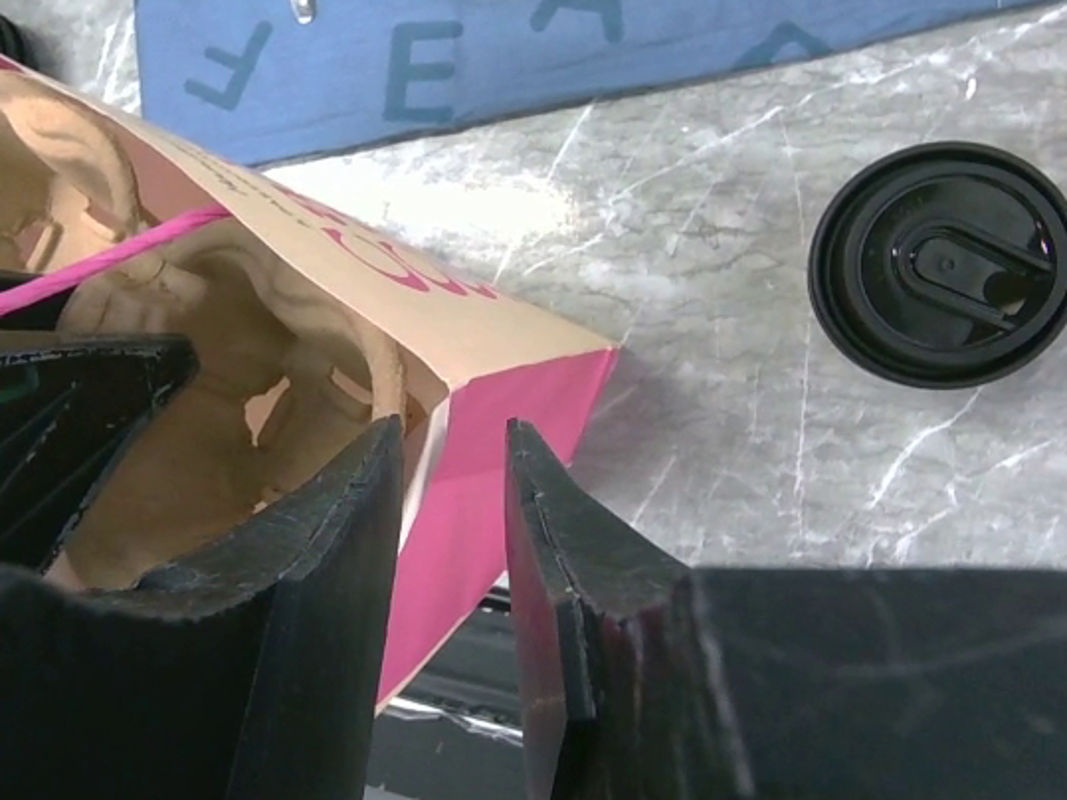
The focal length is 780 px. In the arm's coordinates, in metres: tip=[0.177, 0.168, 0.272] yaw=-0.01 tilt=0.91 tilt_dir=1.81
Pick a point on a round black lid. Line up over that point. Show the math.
Round black lid: at (945, 280)
Spot straight below the gripper: (625, 381)
Error right in the picture ≈ 0.125 m
Error up in the picture ≈ 0.042 m
Picture right, in the arm's axes = (cos(yaw), sin(yaw)) = (cos(-0.01), sin(-0.01)) = (1.000, -0.010)
Picture up, in the arm's axes = (-sin(yaw), cos(yaw)) = (0.010, 1.000)
Move = error right × picture right + error up × picture up = 0.125 × (1.000, -0.010) + 0.042 × (0.010, 1.000) = (0.125, 0.041) m
Goal = tip + move = (0.177, 0.168) + (0.125, 0.041) = (0.302, 0.209) m
Length of the move = √(0.125² + 0.041²) = 0.132 m
Lined up already (within 0.02 m)? 0.132 ≥ 0.02, so no
